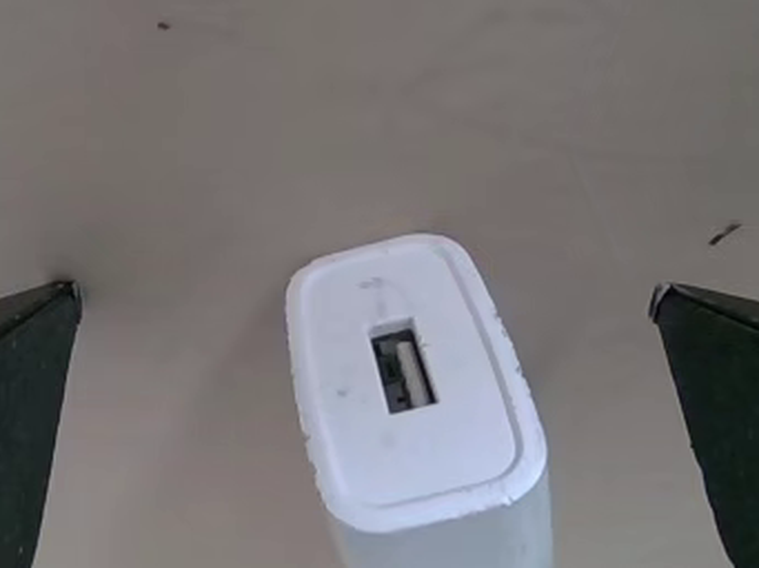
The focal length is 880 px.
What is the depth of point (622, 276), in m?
0.116
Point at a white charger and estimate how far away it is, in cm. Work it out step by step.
Location: (424, 458)
Edge pixels: (324, 505), (546, 444)
Apparent size = √((546 - 324)² + (505 - 444)²) = 230 px
True size ≈ 2.3 cm
Depth = focal length · true size / apparent size = 880 · 2.3 / 230 = 8.8 cm
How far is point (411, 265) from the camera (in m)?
0.103
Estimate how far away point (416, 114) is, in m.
0.098
